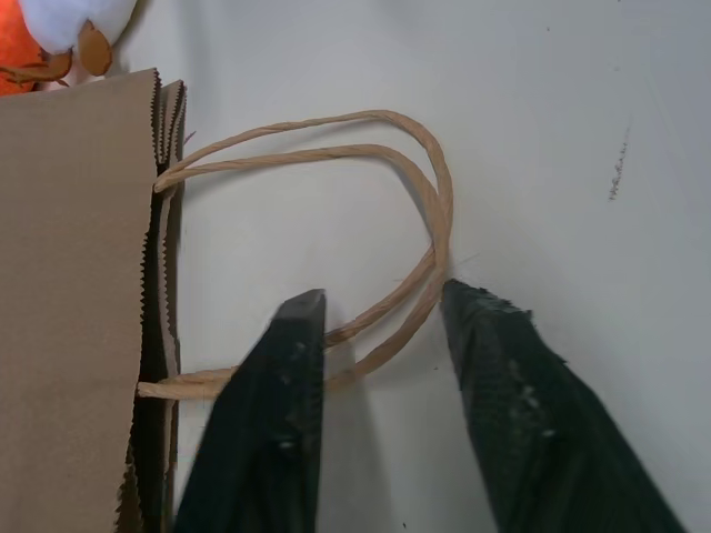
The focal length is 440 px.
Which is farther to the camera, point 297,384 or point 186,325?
point 186,325

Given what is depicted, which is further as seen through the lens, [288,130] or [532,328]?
[288,130]

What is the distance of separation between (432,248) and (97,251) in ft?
0.33

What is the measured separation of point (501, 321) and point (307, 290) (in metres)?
0.06

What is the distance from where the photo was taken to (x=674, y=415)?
0.08 m

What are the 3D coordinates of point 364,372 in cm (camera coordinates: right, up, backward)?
(0.2, -2.4, -10.1)

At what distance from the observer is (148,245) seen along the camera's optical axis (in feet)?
0.46

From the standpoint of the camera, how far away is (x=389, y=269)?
4.45 inches

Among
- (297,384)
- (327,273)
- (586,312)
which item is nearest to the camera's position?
(297,384)

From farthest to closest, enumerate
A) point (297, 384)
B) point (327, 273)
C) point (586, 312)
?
point (327, 273) → point (586, 312) → point (297, 384)

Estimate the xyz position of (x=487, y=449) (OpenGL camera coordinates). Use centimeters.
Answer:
(2.5, -3.5, -8.3)

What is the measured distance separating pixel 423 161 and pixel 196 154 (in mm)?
83

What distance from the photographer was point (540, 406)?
0.06m

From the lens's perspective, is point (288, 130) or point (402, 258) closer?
point (402, 258)

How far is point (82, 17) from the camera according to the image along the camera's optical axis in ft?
0.69

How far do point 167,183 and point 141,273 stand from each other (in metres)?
0.04

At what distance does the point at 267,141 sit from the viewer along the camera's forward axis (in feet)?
0.50

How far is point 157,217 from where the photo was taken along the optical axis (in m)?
0.15

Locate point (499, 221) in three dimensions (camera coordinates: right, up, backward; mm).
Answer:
(36, 11, -108)

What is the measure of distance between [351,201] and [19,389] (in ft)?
0.33

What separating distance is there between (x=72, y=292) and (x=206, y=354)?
0.04 metres

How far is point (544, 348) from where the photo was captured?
0.249ft

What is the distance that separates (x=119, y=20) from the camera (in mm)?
220
